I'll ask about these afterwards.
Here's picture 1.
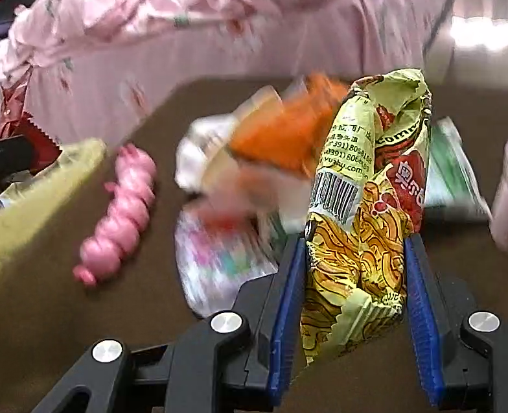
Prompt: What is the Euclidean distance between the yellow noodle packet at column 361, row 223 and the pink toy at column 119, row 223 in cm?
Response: 22.4 cm

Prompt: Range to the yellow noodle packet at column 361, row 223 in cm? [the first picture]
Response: 12.5 cm

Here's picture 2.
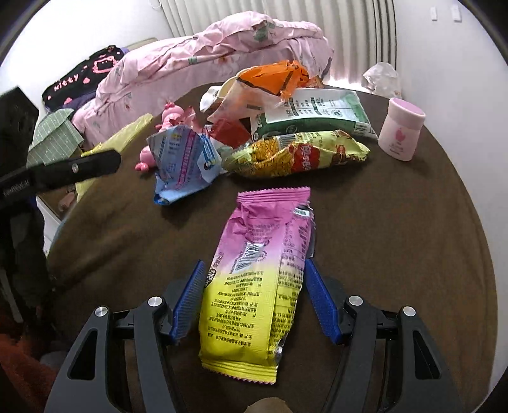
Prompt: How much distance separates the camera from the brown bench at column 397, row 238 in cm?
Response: 12.6 cm

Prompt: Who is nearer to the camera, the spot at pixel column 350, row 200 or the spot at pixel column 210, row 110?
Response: The spot at pixel column 350, row 200

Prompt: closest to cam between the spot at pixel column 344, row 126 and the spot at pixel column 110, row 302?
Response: The spot at pixel column 110, row 302

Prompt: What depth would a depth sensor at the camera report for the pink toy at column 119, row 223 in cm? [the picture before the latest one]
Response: 30.0 cm

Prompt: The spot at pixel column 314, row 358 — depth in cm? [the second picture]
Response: 8.7 cm

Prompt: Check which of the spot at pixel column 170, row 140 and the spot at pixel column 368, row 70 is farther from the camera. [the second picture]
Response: The spot at pixel column 368, row 70

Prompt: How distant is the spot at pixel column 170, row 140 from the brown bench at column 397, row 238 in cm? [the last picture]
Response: 20.4 cm

